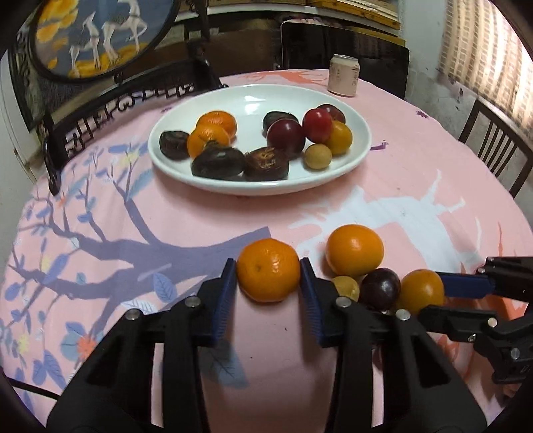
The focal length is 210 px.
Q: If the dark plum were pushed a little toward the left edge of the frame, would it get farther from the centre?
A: no
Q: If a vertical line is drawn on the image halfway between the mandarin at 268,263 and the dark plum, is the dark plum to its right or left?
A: right
